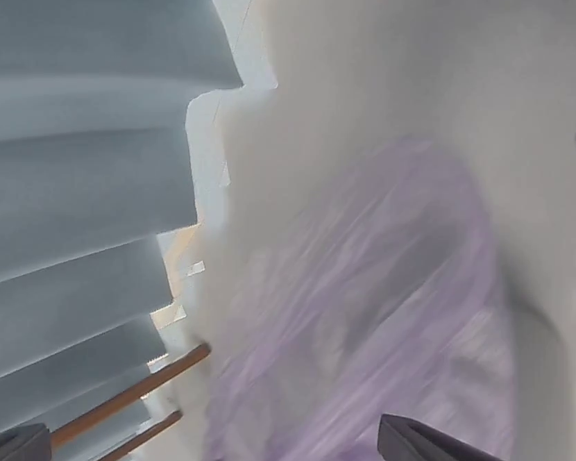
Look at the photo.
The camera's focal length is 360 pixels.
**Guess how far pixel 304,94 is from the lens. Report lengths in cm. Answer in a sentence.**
Pixel 304,94 is at a depth of 42.1 centimeters.

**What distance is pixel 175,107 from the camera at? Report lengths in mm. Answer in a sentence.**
Pixel 175,107 is at a depth of 468 millimeters.

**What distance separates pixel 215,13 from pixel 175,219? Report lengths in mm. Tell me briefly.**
Straight-line distance, pixel 215,13 to pixel 175,219: 286 millimeters.

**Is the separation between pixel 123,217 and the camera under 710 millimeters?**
yes

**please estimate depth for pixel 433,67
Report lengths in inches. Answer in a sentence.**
Looking through the camera, pixel 433,67 is about 12.9 inches away.

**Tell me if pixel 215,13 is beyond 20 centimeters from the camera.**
yes

